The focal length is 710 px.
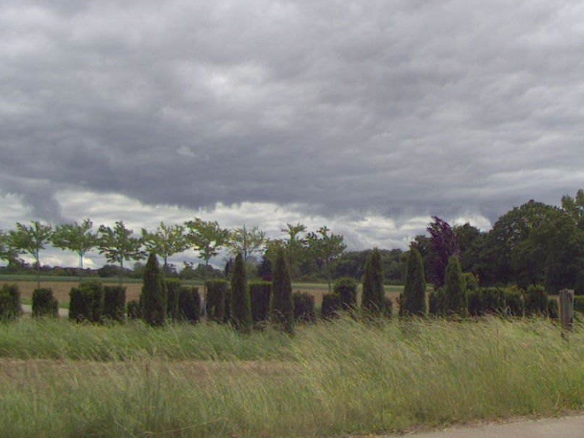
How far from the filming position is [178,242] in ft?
91.2

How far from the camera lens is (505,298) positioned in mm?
23133

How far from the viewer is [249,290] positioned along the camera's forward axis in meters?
21.1

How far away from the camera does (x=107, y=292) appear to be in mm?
23312

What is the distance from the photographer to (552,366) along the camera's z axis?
9673 millimetres

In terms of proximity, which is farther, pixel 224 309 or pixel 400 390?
pixel 224 309

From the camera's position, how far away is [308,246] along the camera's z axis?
26962mm

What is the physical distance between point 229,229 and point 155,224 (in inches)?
118

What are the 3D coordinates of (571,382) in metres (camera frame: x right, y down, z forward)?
(3.71, 2.08, 9.11)

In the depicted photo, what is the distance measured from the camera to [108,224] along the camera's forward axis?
2758 centimetres

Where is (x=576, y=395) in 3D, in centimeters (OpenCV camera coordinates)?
(369, 219, 889)

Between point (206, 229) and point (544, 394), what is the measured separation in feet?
65.0

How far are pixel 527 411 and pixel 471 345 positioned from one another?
128 cm

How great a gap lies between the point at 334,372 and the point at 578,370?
3638 millimetres

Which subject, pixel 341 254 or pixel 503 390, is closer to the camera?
pixel 503 390

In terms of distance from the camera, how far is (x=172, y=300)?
21384 mm

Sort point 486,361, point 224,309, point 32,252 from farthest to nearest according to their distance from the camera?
point 32,252, point 224,309, point 486,361

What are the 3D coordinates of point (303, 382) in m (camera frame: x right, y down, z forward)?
(0.13, 1.76, 7.85)

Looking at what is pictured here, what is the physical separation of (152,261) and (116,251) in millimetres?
8594

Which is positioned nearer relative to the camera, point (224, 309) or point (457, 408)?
point (457, 408)

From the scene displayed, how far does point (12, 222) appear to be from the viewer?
2796 centimetres

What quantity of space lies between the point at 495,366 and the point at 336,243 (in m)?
18.9

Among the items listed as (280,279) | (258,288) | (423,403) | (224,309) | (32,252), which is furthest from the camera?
(32,252)
